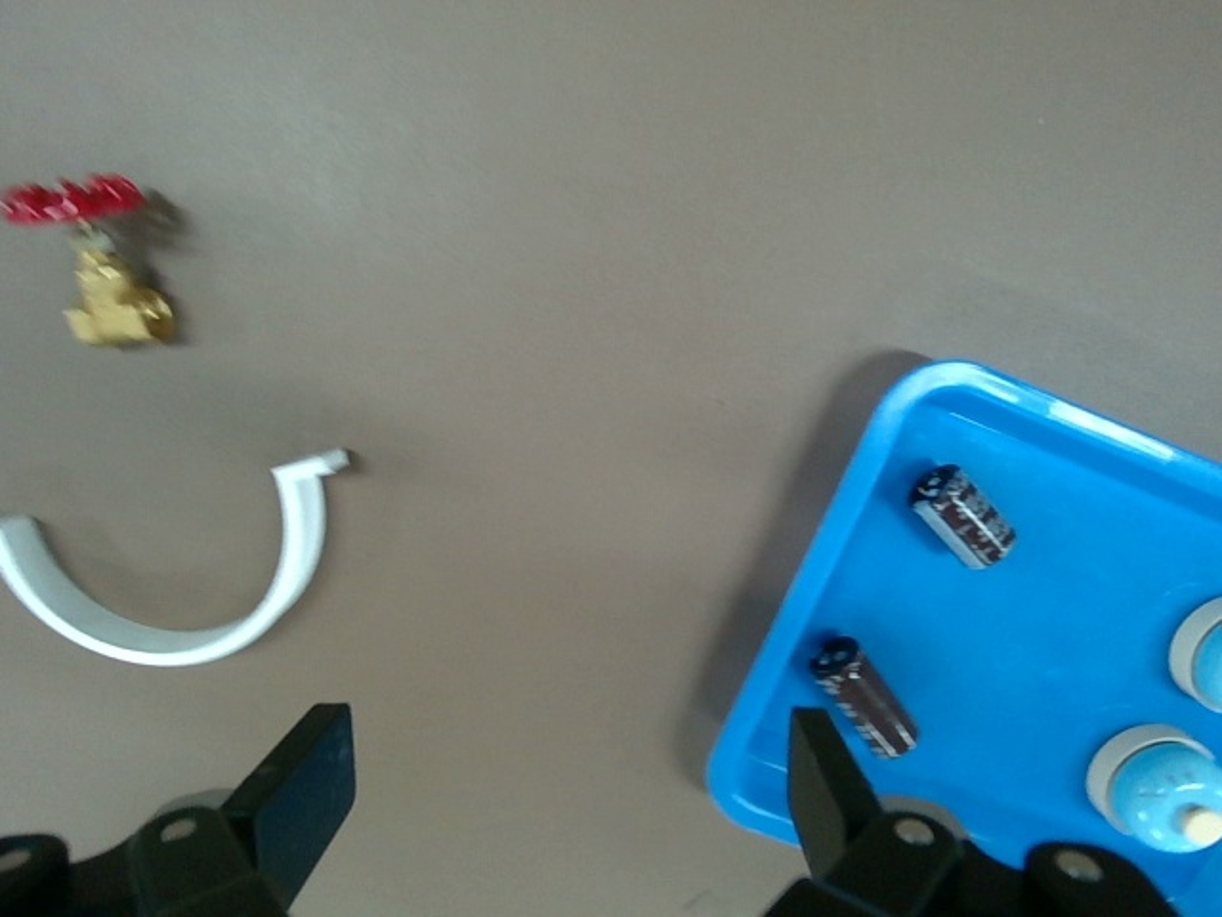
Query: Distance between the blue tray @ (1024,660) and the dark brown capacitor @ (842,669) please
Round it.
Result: 0.11 metres.
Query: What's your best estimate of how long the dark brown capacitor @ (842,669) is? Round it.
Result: 0.07 metres.
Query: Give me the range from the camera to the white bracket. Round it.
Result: 0.38 metres.
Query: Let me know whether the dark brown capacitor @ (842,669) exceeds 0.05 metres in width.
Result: No.
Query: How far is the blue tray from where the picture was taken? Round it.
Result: 0.40 metres.
